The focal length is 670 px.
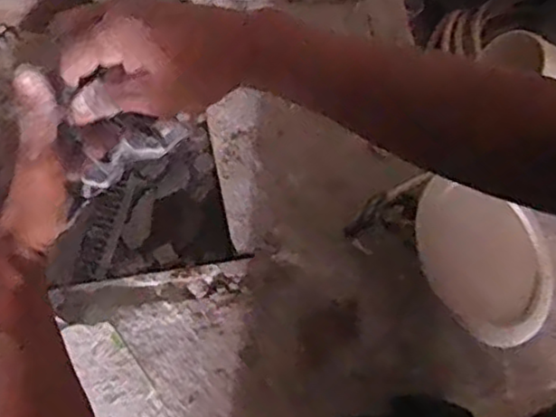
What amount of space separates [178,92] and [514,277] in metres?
0.388

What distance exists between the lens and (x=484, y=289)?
622 mm

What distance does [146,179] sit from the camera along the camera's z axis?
68.5 cm

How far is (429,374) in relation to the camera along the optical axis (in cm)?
64.6

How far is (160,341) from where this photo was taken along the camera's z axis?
2.011ft

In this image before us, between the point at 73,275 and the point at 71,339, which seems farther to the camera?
the point at 73,275

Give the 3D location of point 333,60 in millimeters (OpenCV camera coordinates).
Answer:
(32, -89, 405)

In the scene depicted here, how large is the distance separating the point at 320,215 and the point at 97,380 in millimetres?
256

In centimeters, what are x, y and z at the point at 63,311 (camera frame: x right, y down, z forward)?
(-19.7, 9.6, 60.5)

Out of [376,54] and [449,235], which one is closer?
[376,54]

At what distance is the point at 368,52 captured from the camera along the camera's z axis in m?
0.407

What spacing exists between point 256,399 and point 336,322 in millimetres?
102

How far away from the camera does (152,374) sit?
607 millimetres

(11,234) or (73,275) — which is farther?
(73,275)

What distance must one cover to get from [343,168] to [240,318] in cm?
17.6

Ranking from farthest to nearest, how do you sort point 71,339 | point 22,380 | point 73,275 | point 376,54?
point 73,275
point 71,339
point 376,54
point 22,380

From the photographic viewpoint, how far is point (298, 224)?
657mm

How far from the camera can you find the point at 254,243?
25.46 inches

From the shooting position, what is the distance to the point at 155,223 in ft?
2.214

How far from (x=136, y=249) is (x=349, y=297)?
0.690ft

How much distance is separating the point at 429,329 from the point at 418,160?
256 millimetres

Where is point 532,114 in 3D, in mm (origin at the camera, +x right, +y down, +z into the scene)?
(151, -58, 436)

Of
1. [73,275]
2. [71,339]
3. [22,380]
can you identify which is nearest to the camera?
[22,380]
